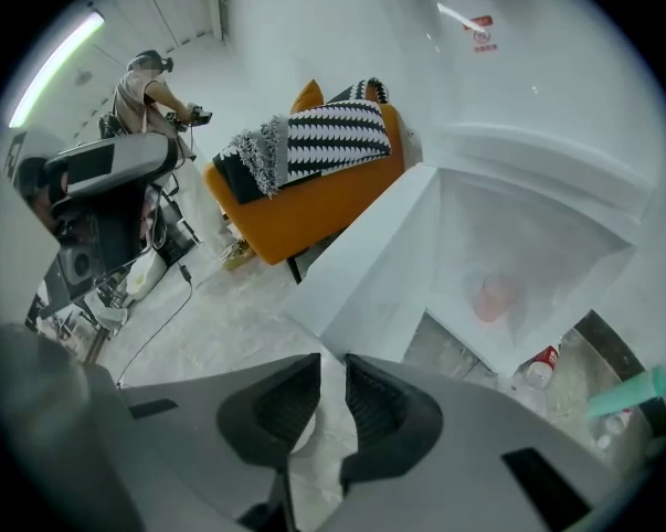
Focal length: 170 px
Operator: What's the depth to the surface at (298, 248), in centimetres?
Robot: roughly 61.0 centimetres
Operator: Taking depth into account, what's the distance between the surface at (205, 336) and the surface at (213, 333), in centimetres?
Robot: roughly 6.3 centimetres
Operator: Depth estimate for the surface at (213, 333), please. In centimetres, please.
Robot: roughly 66.3 centimetres
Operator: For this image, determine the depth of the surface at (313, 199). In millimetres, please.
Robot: roughly 523 millimetres
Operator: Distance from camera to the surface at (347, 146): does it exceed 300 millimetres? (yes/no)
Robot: yes
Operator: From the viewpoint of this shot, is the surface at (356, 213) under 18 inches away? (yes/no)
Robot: no
